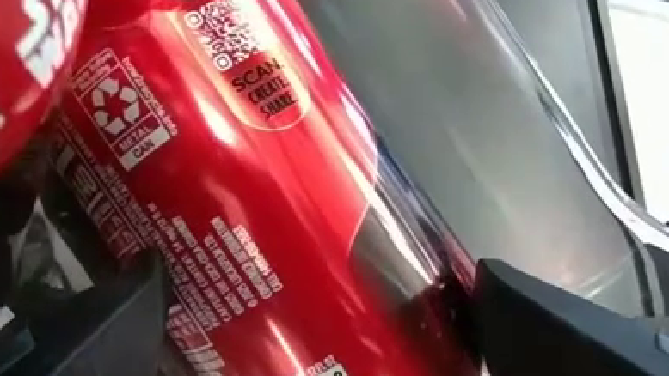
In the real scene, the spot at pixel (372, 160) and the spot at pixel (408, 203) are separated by 1 cm, point to point.
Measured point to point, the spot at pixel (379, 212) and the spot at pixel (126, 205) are 5 cm apart.
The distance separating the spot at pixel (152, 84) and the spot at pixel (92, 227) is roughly 3 cm.
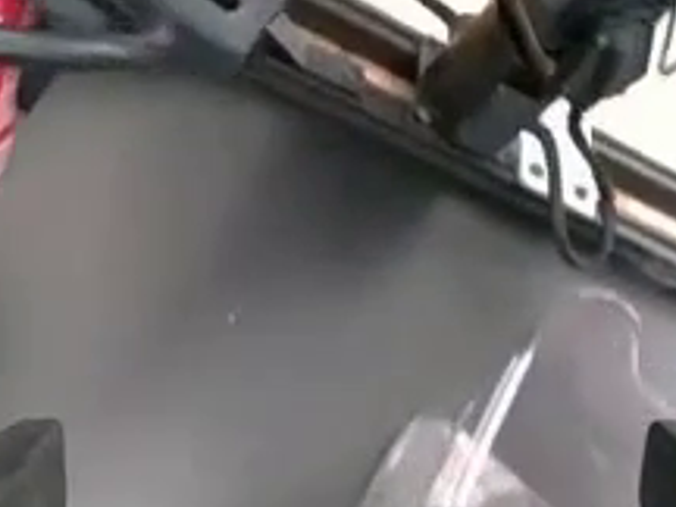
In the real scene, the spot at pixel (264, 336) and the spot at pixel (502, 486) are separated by 13 cm, point to point.
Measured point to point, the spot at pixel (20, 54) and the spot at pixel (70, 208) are 19 cm apart.
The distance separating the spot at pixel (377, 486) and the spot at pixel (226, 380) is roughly 8 cm.
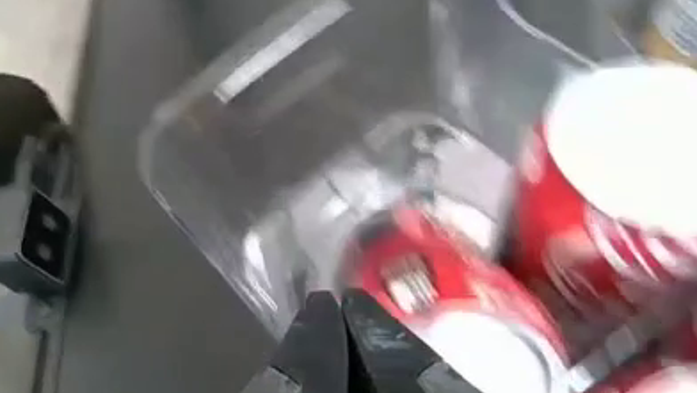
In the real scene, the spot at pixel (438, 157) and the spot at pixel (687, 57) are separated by 12 cm, point to point.
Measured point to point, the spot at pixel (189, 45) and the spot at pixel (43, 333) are 22 cm apart.
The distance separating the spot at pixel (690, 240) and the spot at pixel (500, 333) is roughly 5 cm.
